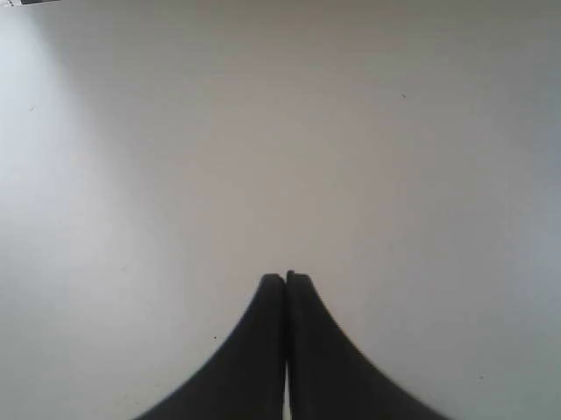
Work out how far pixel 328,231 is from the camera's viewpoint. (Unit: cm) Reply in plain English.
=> The camera is separated from pixel 328,231 by 28.8 cm.
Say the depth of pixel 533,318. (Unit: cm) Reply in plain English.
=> The camera depth at pixel 533,318 is 23.2 cm.
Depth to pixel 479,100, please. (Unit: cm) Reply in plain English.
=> From the viewpoint of this photo, pixel 479,100 is 38.3 cm away.
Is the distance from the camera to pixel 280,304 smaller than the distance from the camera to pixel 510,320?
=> Yes.
